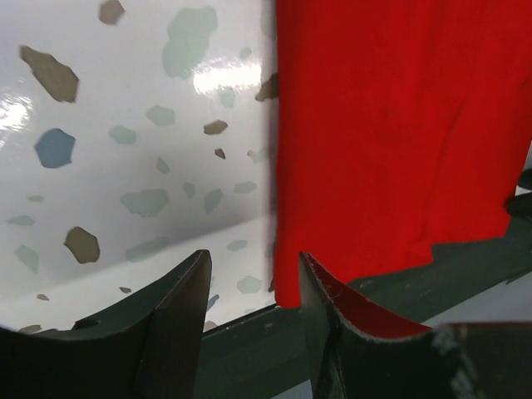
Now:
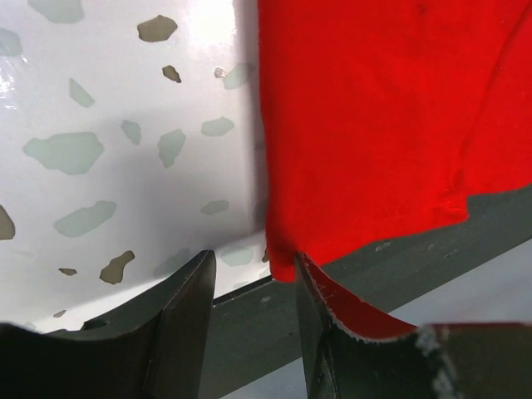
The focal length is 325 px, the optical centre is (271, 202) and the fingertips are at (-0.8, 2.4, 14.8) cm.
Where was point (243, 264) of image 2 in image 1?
[253, 293]
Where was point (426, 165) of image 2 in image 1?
[395, 218]
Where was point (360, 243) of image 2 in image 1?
[347, 278]
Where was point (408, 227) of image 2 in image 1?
[385, 266]
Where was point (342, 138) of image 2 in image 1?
[331, 197]
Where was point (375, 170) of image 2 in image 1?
[356, 221]
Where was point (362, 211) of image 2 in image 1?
[348, 252]
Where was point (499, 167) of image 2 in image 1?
[455, 221]
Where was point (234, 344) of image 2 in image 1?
[240, 366]
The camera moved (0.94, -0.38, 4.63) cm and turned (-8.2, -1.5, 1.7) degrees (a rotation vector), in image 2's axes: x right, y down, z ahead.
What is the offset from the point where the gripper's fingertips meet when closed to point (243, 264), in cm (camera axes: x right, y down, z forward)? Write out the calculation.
In image 1: (253, 293)
Lens distortion: small
With the camera's turn undone = (253, 293) rotated by (8.2, 1.5, -1.7) degrees = (264, 245)
Parallax in x = 264 - 243 = 21 px
Pixels from centre = 264 - 271 = -7 px
Depth = (focal length * move right - pixels from centre * move ahead) / parallax = (325 * 0.94 - (-7) * 4.63) / 21 = (305.5 - (-32.41)) / 21 = 337.91 / 21 = 16.1 cm
Right of the camera = (x - centre x) * depth / focal length = (243 - 271) * 16.1 / 325 = -1.4 cm
Down from the camera = (y - centre y) * depth / focal length = (264 - 202) * 16.1 / 325 = 3.1 cm
From the fingertips = (right, down, depth) - fingertips = (-1.4, 3.1, 16.1) - (-0.8, 2.4, 14.8) = (-0.6, 0.7, 1.3) cm
Would closing now pinch that exact spot? maybe
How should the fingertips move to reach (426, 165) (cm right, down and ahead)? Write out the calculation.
In image 1: (395, 218)
Lens distortion: small
With the camera's turn undone = (395, 218) rotated by (8.2, 1.5, -1.7) degrees = (405, 167)
Parallax in x = 405 - 426 = -21 px
Pixels from centre = 405 - 271 = 134 px
Depth = (focal length * move right - pixels from centre * move ahead) / parallax = (325 * 0.94 - 134 * 4.63) / (-21) = (305.5 - 620.42) / (-21) = -314.92 / (-21) = 15.0 cm
Right of the camera = (x - centre x) * depth / focal length = (426 - 271) * 15.0 / 325 = 7.2 cm
Down from the camera = (y - centre y) * depth / focal length = (165 - 202) * 15.0 / 325 = -1.7 cm
From the fingertips = (right, down, depth) - fingertips = (7.2, -1.7, 15.0) - (-0.8, 2.4, 14.8) = (8.0, -4.1, 0.2) cm
Would closing now pinch that exact spot? no
